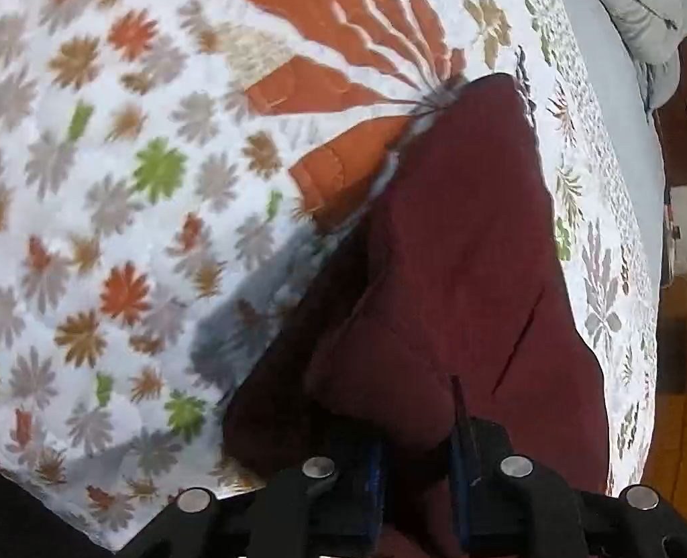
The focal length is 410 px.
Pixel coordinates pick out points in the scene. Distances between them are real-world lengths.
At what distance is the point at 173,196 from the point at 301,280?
4.7 centimetres

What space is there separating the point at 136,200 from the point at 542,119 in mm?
360

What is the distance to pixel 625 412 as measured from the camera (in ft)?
1.636

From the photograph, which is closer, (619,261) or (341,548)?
(341,548)

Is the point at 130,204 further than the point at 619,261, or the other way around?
the point at 619,261

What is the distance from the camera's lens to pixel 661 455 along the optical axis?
131.4cm

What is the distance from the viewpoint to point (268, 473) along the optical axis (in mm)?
111

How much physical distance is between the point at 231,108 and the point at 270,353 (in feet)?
0.223

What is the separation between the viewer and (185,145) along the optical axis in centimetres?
9.5

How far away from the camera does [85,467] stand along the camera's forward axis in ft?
0.275

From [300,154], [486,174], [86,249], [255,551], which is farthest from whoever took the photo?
[486,174]

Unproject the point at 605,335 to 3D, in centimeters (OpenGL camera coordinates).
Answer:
(30.7, -6.8, -41.3)

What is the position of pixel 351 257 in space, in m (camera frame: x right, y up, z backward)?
(0.002, 0.007, -0.130)

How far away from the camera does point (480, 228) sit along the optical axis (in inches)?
6.60

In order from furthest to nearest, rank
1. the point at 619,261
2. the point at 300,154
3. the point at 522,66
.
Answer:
the point at 619,261 → the point at 522,66 → the point at 300,154

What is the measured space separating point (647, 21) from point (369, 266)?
125.5cm

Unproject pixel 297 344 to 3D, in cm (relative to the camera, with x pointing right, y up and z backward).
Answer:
(-1.3, -1.9, -11.7)

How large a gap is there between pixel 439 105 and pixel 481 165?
3.5 cm

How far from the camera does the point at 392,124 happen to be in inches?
5.77

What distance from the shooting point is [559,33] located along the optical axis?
447 millimetres

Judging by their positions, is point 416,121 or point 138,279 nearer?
point 138,279

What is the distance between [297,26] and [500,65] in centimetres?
19.5

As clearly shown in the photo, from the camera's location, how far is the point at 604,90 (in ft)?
2.022
